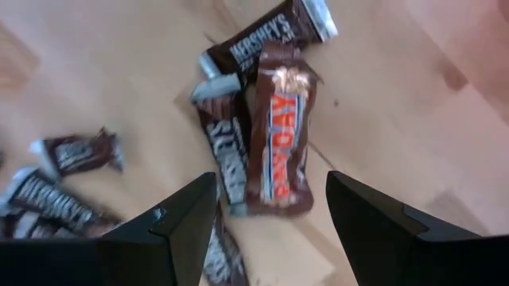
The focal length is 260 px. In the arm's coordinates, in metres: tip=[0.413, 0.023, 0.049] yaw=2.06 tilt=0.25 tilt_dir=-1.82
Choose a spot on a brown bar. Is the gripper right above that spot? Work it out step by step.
Brown bar: at (278, 144)
Where the gripper would land: (282, 168)
Offset right in the image ~ -0.002 m
Offset up in the image ~ 0.013 m
Image right, in the arm's axes = (cos(yaw), sin(yaw)) = (cos(2.06), sin(2.06)) = (-0.470, 0.883)
Image up, in the arm's axes = (-sin(yaw), cos(yaw)) = (-0.883, -0.470)
Move = offset right * image right + offset up * image up = -0.002 * (-0.470, 0.883) + 0.013 * (-0.883, -0.470) = (-0.011, -0.008) m
Goal = tip + move = (0.413, 0.023) + (-0.011, -0.008) = (0.402, 0.015) m
Length of the move = sqrt((-0.011)**2 + (-0.008)**2) = 0.014 m
Lined up (within 0.02 m)? 0.014 < 0.02, so yes
